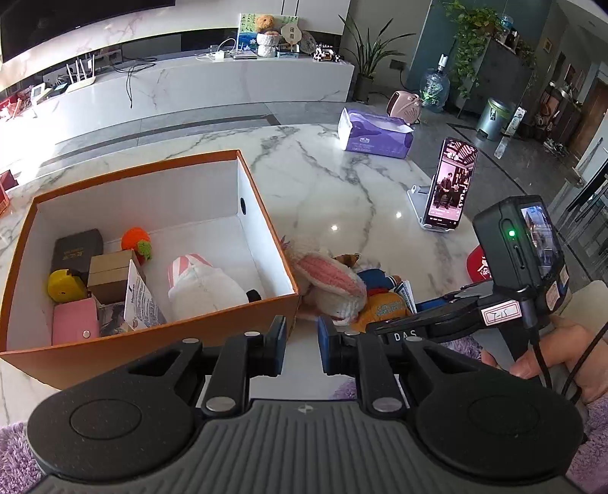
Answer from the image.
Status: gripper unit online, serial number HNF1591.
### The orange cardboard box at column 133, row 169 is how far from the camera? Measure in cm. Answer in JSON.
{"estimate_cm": 27}

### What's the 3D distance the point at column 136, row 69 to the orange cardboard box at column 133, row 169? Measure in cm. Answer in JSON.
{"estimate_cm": 138}

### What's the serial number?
HNF1591

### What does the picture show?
A black gripper faces a marble table holding an open orange-rimmed box of small items, some plush toys, a phone on a stand and a purple tissue pack, while a hand on the right holds another gripper device.

